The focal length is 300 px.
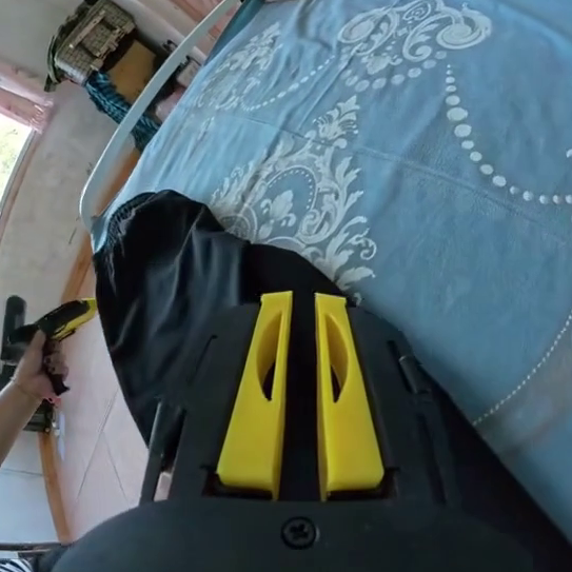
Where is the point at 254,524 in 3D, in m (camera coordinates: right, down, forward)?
(-0.006, 0.043, 0.044)

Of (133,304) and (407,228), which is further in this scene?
(133,304)

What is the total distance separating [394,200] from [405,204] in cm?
1.1

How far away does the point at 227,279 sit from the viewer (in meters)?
0.290

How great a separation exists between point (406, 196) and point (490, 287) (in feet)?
0.351

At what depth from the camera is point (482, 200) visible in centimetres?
19.7

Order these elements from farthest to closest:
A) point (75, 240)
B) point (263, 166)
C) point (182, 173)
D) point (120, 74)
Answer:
point (75, 240)
point (120, 74)
point (182, 173)
point (263, 166)

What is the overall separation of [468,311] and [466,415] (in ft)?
0.238

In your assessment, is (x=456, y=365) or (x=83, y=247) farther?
(x=83, y=247)

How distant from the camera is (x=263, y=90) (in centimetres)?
45.0

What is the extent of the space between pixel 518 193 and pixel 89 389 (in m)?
2.649

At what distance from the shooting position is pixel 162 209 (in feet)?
1.351

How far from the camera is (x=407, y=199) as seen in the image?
23.9 centimetres

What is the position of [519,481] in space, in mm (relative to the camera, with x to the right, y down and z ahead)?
(150, 124, 126)

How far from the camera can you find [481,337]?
0.174m

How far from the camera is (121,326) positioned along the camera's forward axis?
0.428m

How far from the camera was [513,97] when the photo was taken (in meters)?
0.195

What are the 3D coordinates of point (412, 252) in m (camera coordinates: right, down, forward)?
(0.100, -0.028, 0.223)

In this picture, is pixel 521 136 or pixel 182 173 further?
pixel 182 173

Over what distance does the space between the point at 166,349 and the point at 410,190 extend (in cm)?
33.4

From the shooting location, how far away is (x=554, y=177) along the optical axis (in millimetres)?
163

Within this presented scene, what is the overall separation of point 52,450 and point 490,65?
4278 millimetres

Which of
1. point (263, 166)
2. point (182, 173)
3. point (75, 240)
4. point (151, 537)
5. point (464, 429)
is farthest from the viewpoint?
point (75, 240)
